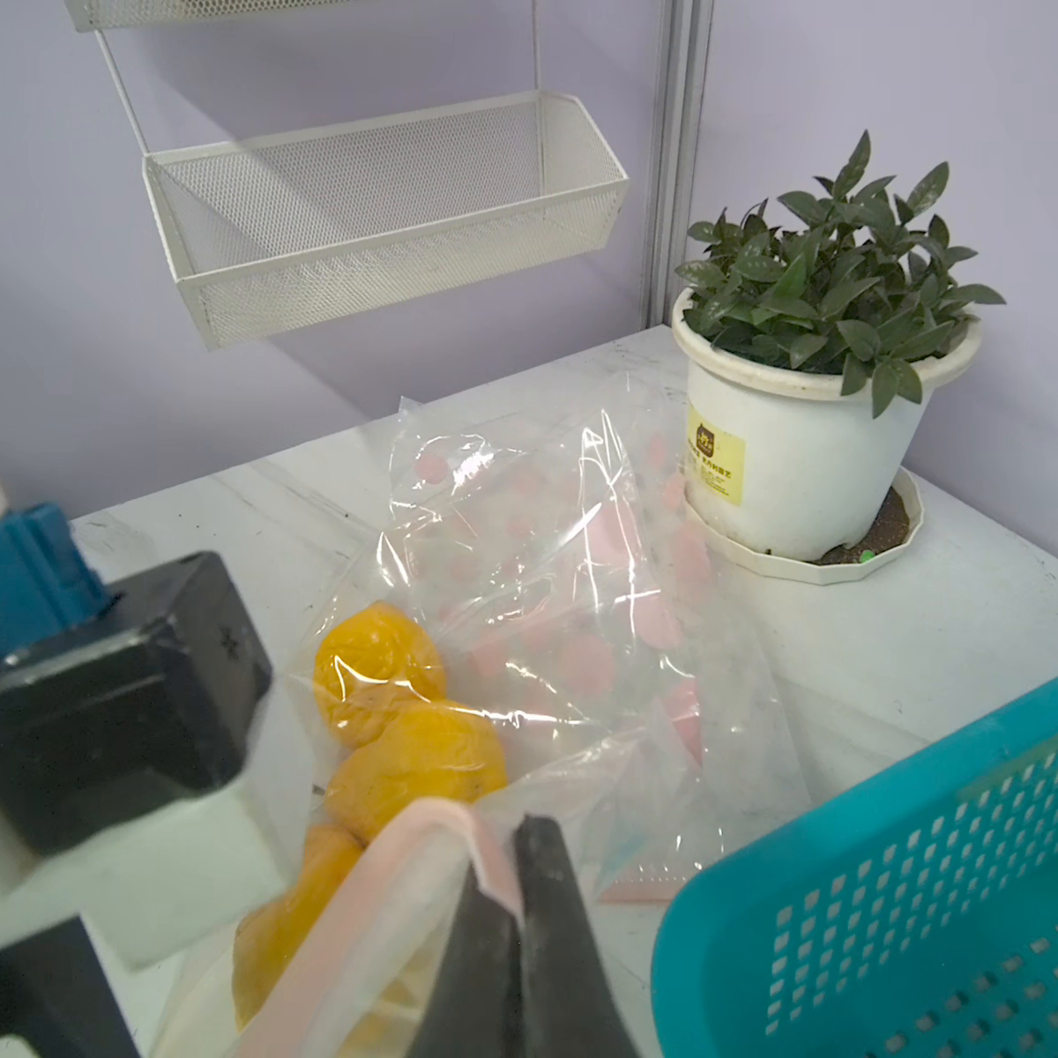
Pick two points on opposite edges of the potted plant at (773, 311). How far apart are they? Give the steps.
True span ≈ 13.3 cm
Endpoints: (690, 261), (926, 404)
Span in pixels = √((926 − 690)² + (404 − 261)²) = 276 px
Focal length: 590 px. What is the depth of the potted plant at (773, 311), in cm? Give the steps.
Depth = focal length × true span ÷ span in pixels = 590 × 13.3 ÷ 276 = 28.4 cm
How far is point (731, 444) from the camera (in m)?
0.368
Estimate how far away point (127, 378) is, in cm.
52.6
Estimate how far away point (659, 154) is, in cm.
62.4
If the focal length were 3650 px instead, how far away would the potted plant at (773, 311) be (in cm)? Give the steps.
Depth = focal length × true span ÷ span in pixels = 3650 × 13.3 ÷ 276 = 175.9 cm
